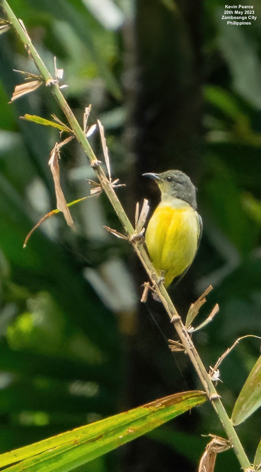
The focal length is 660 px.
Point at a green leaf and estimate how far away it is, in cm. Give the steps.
Pixel: (46, 122)
Edge pixels: (20, 116), (71, 129)
Span in the image = √((71 - 20)² + (129 - 116)²) = 53 px
True span ≈ 2.6 cm
Depth = focal length · true span / span in the image = 660 · 2.6 / 53 = 32.4 cm
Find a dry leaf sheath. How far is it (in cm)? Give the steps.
Pixel: (56, 180)
Edge pixels: (56, 142), (69, 225)
Span in the image = √((69 - 56)² + (225 - 142)²) = 84 px
True span ≈ 4.2 cm
Depth = focal length · true span / span in the image = 660 · 4.2 / 84 = 33.0 cm
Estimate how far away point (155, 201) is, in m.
0.451
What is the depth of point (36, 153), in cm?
48.0
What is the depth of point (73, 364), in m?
0.479
